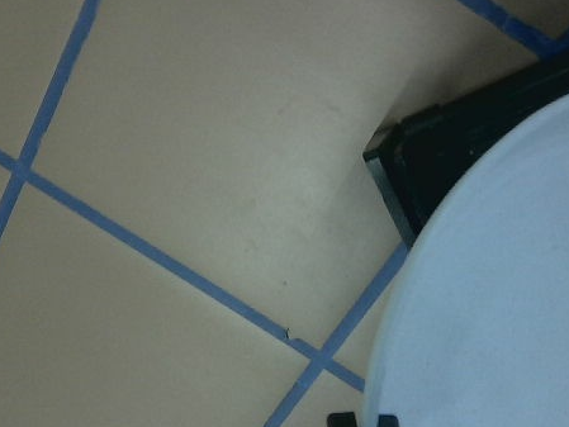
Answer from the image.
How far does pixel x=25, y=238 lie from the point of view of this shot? about 403 millimeters
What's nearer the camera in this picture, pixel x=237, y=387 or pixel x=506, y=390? pixel x=506, y=390
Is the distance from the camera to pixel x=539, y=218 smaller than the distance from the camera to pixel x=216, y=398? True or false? true
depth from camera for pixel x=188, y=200 about 371 millimeters
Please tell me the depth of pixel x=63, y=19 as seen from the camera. about 355 millimeters
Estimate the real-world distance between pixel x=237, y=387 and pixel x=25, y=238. about 174 millimeters
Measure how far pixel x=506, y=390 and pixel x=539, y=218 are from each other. about 58 millimeters
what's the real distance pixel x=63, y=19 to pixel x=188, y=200 about 126 millimeters
